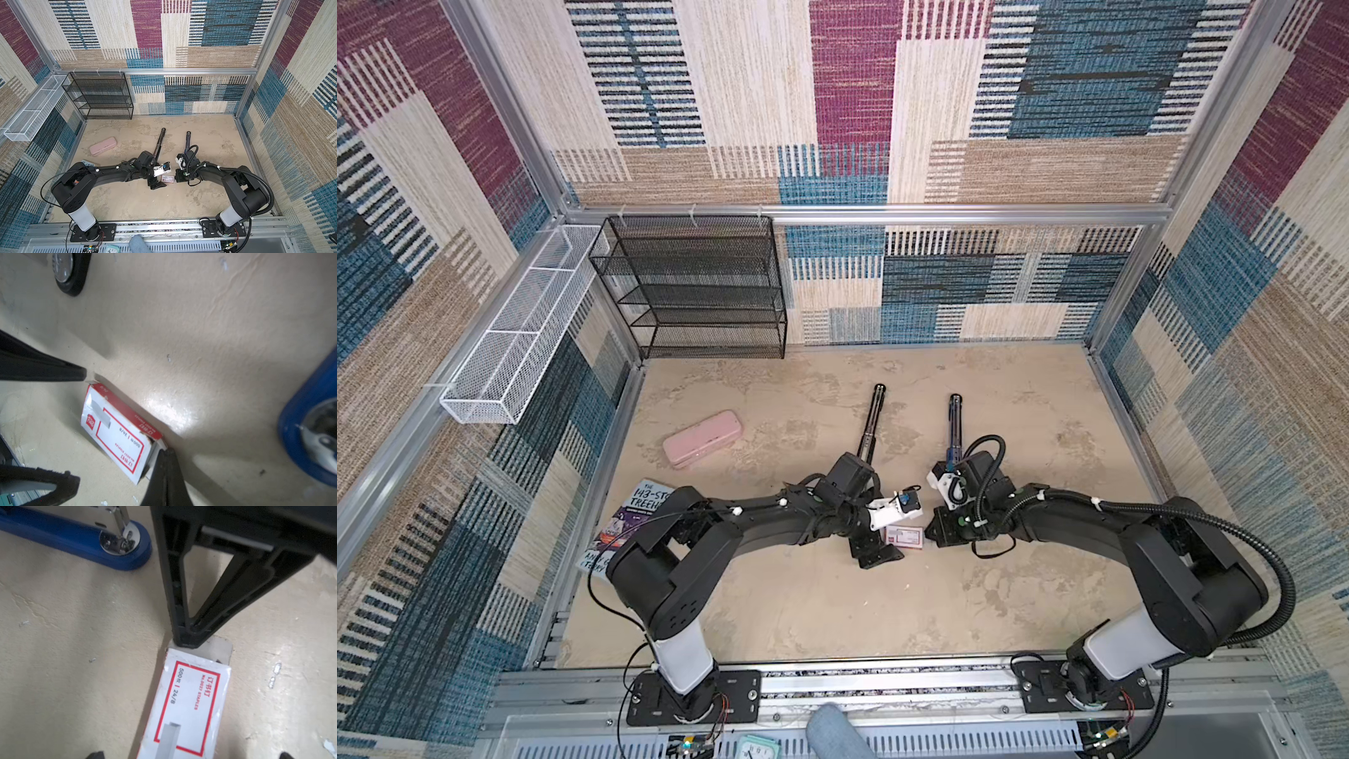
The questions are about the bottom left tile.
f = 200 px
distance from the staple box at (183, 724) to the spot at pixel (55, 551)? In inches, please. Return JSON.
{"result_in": 5.8}

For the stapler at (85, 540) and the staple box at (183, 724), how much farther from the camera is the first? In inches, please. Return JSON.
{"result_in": 1.9}

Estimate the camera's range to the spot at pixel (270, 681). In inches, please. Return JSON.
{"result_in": 4.8}

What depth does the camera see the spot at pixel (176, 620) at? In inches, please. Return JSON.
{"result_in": 4.3}

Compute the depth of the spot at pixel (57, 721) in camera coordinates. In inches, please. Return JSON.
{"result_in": 4.9}

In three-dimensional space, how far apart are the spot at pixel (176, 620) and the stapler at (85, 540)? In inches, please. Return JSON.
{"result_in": 3.7}

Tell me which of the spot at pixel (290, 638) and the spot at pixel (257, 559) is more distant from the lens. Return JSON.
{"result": "spot at pixel (290, 638)"}

